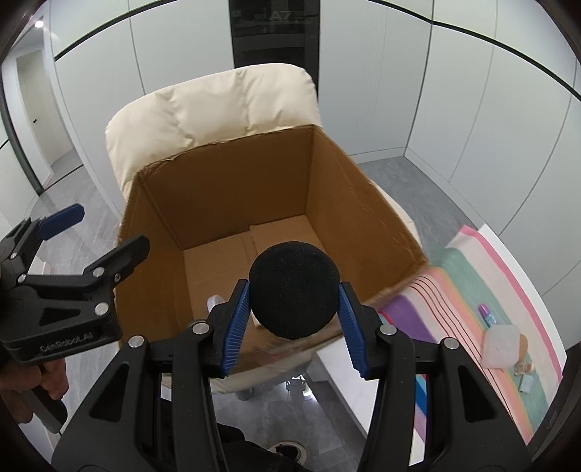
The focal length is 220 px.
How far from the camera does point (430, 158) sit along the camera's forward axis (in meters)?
1.213

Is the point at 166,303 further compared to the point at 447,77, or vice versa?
the point at 447,77

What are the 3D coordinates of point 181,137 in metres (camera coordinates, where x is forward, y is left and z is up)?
(0.428, 0.247, 0.204)

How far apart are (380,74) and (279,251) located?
1231 mm

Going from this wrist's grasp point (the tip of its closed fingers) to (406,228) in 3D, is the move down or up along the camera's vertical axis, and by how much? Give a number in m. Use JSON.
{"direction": "up", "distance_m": 0.037}

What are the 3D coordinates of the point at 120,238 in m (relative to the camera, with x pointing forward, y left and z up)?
(0.194, 0.189, -0.011)

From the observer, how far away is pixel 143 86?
592 mm

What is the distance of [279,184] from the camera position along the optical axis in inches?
15.87

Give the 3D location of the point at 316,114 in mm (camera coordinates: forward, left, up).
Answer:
(487, -60, 273)

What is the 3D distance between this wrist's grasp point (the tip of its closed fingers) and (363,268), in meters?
0.216

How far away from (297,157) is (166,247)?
275 mm

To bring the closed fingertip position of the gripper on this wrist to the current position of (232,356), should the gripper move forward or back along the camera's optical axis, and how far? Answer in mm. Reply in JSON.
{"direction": "back", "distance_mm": 56}

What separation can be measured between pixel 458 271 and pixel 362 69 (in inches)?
39.92

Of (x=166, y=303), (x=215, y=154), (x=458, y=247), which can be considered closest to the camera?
(x=166, y=303)

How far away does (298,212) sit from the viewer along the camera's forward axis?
0.482m

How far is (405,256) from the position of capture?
0.721 feet

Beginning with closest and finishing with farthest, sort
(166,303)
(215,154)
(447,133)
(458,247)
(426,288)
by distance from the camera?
(166,303), (215,154), (426,288), (458,247), (447,133)

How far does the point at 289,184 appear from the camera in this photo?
0.411 metres

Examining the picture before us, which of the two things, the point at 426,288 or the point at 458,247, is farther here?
the point at 458,247

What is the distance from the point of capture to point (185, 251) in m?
0.433

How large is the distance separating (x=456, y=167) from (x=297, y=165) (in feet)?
3.932

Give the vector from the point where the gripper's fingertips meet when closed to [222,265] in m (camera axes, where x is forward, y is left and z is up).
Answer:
(0.284, 0.134, -0.034)

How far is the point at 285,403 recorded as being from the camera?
0.558 metres

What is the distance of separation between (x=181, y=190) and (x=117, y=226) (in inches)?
44.68

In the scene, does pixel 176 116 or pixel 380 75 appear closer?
pixel 176 116

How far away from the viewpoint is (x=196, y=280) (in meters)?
0.393

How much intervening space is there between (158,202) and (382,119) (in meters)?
1.275
